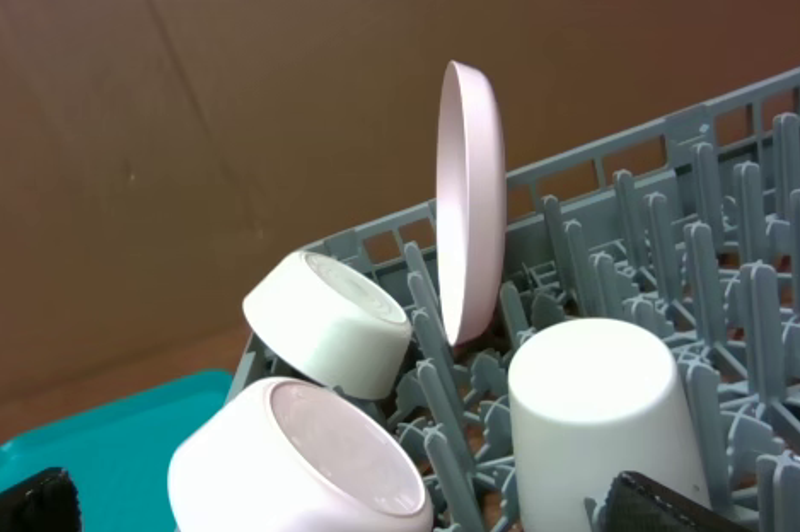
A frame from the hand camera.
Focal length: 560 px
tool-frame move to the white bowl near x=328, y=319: Left 8 millimetres / down 74 millimetres / forward 216 millimetres.
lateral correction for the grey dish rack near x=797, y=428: Right 206 millimetres.
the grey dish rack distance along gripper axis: 131 millimetres.
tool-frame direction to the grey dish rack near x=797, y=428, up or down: Down.
